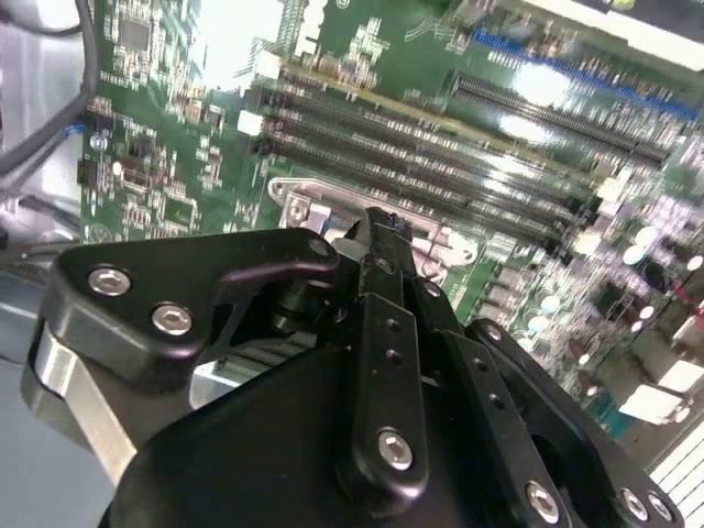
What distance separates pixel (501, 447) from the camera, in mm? 72 millimetres.
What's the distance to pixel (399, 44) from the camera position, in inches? 7 inches.
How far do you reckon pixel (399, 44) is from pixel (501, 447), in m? 0.15 metres.
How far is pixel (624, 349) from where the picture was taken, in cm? 22 centimetres.
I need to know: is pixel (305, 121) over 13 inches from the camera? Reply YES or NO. NO.
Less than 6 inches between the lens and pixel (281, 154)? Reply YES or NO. NO.
